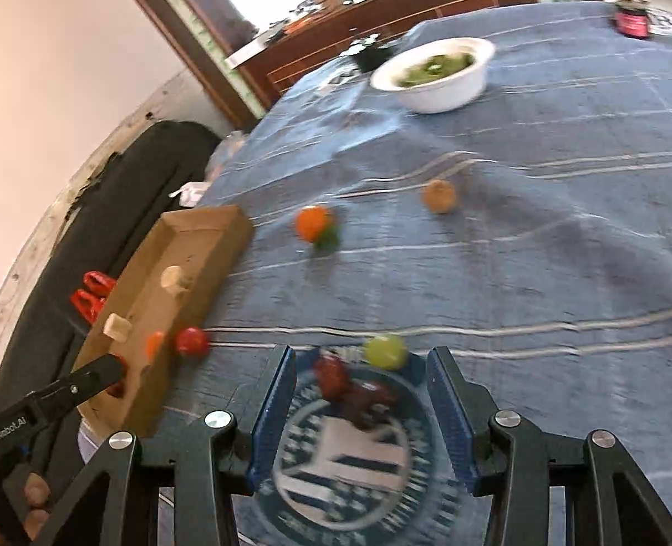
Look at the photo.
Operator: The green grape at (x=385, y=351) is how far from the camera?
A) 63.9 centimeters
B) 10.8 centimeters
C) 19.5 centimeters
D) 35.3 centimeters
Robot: C)
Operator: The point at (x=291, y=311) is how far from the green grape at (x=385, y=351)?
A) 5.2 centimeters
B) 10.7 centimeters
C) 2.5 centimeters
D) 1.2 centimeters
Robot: B)
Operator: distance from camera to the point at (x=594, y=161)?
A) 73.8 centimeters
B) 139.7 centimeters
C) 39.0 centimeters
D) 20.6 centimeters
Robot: D)
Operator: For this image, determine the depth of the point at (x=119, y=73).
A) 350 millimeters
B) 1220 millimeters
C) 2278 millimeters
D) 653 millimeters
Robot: B)
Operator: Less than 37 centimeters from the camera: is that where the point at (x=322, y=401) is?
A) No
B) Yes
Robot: B)
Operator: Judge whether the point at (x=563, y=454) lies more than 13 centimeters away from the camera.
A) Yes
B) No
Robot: B)
